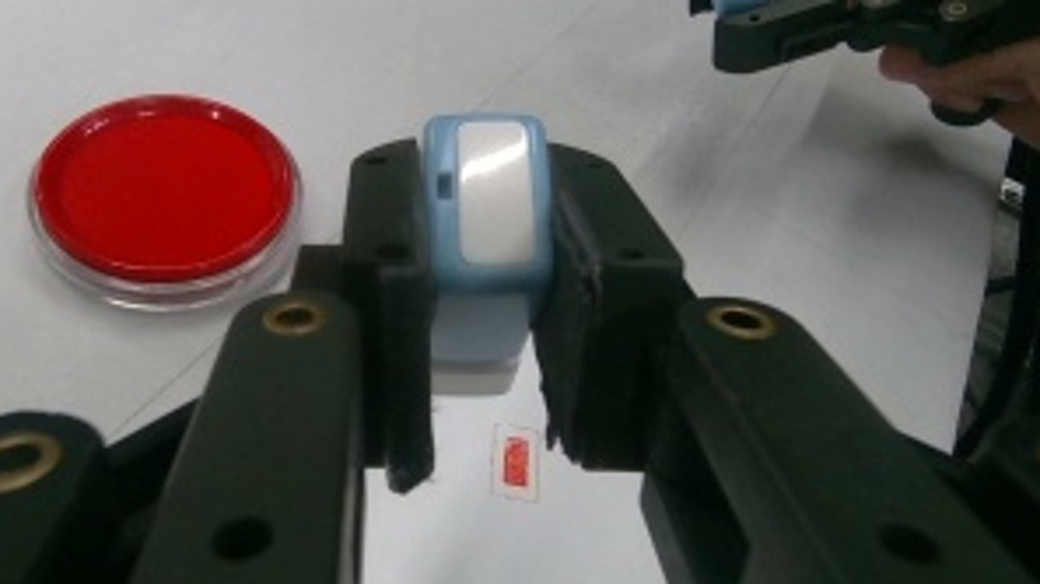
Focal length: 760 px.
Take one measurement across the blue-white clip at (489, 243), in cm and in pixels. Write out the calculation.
True size ≈ 4.3 cm
Endpoints: (484, 113), (495, 389)
Apparent size = √((495 - 484)² + (389 - 113)²) = 276 px
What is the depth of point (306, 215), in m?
0.251
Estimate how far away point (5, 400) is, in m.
0.192
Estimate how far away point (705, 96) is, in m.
0.339
